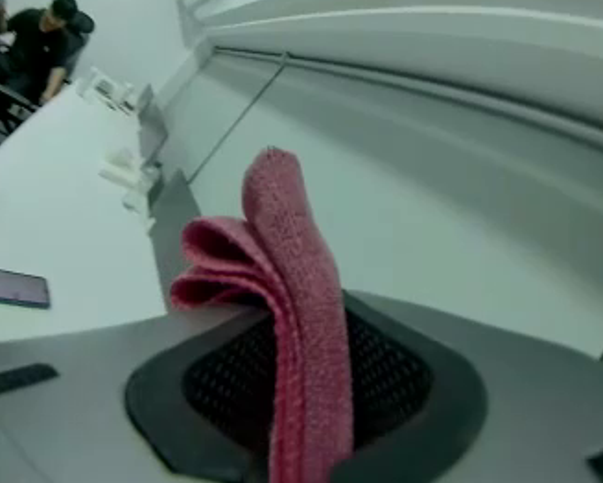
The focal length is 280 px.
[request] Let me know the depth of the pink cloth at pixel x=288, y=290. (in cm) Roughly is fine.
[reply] 9 centimetres.
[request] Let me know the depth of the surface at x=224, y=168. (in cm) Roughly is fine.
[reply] 141 centimetres.
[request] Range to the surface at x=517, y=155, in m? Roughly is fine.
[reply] 0.54 metres.
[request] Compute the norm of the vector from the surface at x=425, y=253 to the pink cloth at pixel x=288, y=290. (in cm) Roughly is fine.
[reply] 63 centimetres.
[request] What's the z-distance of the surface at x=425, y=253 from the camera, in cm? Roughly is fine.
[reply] 65 centimetres.
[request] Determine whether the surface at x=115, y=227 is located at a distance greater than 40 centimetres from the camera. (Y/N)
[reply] Y.
